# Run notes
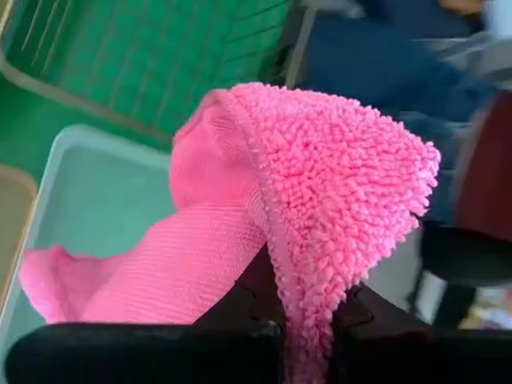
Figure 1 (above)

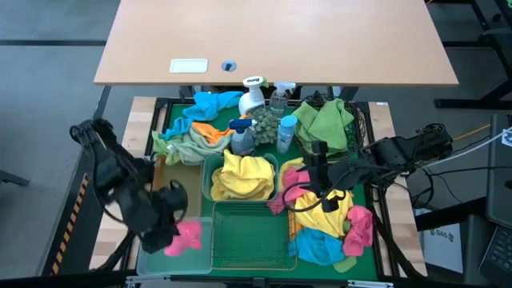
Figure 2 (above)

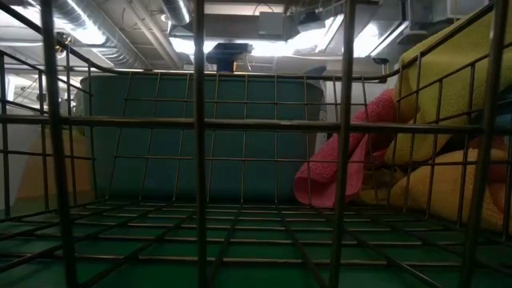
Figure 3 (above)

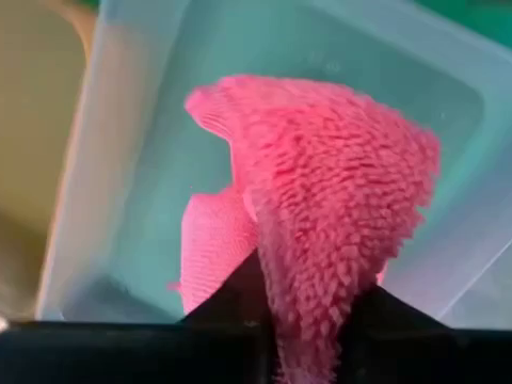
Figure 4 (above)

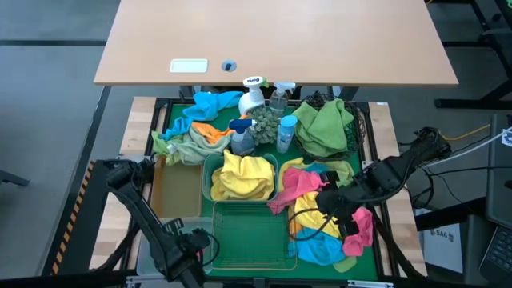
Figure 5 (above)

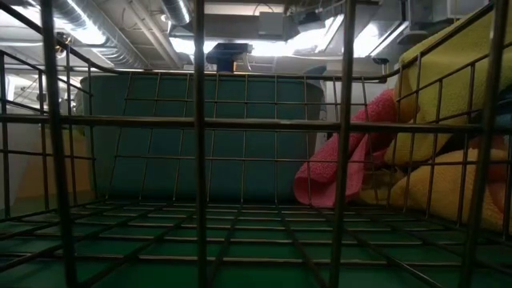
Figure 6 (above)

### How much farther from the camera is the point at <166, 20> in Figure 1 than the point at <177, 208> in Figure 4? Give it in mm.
154 mm

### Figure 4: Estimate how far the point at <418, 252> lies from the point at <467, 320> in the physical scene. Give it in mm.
63 mm

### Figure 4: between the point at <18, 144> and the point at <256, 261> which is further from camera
The point at <18, 144>

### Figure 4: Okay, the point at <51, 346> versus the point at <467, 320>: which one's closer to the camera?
The point at <51, 346>

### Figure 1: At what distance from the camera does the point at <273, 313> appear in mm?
62 mm

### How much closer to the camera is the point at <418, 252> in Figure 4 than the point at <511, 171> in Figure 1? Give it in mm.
329 mm

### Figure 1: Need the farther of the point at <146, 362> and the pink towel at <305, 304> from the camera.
The pink towel at <305, 304>

